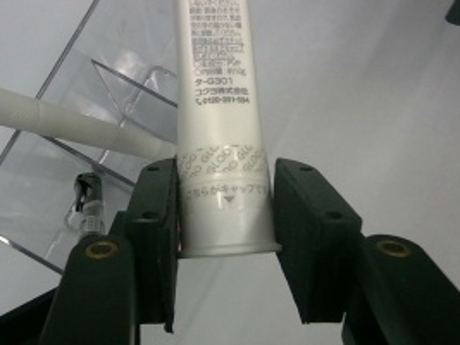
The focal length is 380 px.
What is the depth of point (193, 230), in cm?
10.1
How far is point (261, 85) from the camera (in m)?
0.25
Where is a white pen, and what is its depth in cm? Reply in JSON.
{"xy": [38, 118], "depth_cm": 13.7}
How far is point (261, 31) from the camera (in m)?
0.26
